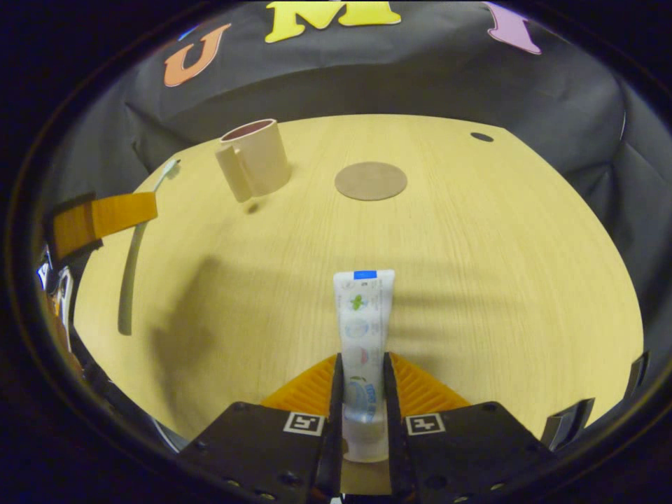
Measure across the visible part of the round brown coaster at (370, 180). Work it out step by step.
Actual span ≈ 9.1 cm
Edges: (334, 181), (407, 181)
Apparent span = 407 − 334 = 73 px
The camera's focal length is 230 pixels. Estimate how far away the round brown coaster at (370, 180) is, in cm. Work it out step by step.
Depth = focal length × actual span ÷ apparent span = 230 × 9.1 ÷ 73 = 28.7 cm
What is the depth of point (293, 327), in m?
0.162
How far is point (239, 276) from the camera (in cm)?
19.1
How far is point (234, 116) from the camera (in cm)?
42.3
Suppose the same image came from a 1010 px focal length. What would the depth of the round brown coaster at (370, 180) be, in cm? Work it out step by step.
Depth = focal length × actual span ÷ apparent span = 1010 × 9.1 ÷ 73 = 125.9 cm
